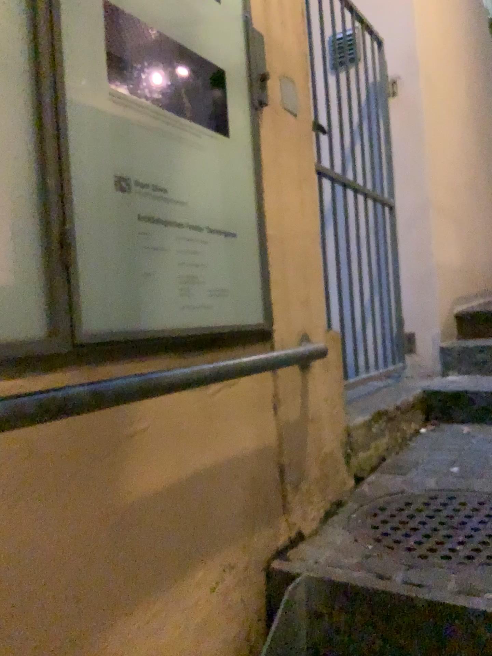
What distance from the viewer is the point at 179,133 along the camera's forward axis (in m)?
1.10

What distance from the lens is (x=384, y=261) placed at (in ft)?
8.48

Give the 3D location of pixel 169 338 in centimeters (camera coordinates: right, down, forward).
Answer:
(-14, 3, 106)

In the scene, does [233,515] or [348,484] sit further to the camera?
[348,484]

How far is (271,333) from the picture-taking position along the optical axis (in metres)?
1.38

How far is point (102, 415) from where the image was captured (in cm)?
89

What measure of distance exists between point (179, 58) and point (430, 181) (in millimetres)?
2043

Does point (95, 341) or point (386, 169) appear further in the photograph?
point (386, 169)

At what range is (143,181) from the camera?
3.30 ft

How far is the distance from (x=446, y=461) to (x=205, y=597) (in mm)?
1159

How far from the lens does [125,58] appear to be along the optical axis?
1290 mm

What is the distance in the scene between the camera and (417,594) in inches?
43.0

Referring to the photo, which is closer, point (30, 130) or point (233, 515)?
point (30, 130)

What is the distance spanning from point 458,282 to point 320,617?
237 centimetres

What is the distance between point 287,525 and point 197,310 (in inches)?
24.2

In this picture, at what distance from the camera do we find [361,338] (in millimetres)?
2422

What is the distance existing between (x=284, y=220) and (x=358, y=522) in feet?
2.74

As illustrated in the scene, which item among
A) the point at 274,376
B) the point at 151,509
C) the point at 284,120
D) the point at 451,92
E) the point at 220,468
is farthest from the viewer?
the point at 451,92

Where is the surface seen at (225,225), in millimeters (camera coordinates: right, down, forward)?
(-43, -212, 1226)

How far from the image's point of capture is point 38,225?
818 millimetres

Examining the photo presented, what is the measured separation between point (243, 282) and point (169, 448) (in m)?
0.44

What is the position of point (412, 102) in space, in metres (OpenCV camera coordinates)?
(0.86, -1.12, 2.83)

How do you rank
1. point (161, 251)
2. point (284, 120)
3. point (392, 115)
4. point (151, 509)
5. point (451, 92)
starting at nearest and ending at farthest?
point (151, 509)
point (161, 251)
point (284, 120)
point (392, 115)
point (451, 92)
